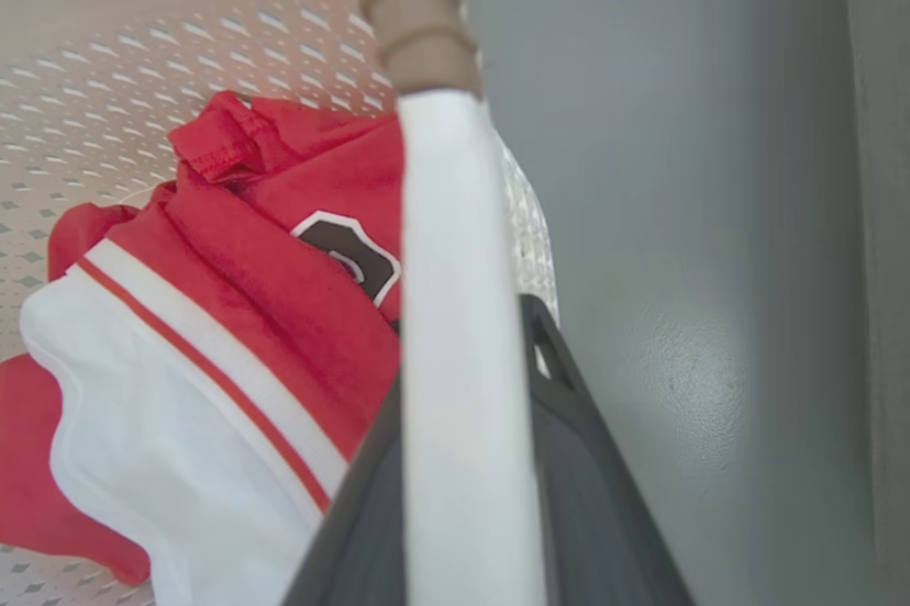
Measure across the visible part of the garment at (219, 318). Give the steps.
Physical size ≈ 16.2 cm
Edges: (113, 530), (322, 115)
Size in pixels = √((322 - 113)² + (530 - 115)²) = 465 px
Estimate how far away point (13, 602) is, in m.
0.210
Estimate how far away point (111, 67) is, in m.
0.201
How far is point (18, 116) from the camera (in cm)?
21.4
